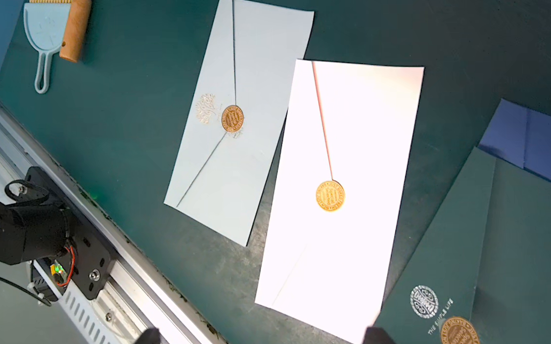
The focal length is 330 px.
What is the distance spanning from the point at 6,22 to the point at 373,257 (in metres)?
0.653

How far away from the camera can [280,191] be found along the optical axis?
31.7 cm

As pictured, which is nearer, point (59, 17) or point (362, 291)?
point (362, 291)

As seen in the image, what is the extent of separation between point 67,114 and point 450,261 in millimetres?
485

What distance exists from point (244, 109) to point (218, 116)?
32mm

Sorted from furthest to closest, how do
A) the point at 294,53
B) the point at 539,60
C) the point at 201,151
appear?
the point at 201,151 > the point at 294,53 > the point at 539,60

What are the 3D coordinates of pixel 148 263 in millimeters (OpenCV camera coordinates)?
(-156, 102, 394)

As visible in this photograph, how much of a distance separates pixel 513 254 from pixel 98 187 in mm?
437

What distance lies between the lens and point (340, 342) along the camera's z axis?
0.967 feet

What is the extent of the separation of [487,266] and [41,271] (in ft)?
1.744

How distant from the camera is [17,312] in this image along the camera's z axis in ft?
1.558

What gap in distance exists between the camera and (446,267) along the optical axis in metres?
0.260

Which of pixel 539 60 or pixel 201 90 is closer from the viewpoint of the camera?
pixel 539 60

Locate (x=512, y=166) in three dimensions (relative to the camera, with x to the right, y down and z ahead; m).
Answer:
(0.169, -0.004, 0.248)

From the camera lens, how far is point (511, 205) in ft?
0.814

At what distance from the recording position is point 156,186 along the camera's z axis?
378 mm

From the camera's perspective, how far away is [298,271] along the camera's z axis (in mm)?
310

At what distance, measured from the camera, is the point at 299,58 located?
0.312 m

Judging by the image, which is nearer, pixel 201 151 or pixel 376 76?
pixel 376 76

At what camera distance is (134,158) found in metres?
0.393

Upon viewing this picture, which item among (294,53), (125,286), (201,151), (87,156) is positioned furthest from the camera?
(87,156)

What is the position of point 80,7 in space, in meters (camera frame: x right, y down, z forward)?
(-0.257, -0.201, 0.410)

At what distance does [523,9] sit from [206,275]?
0.346 m
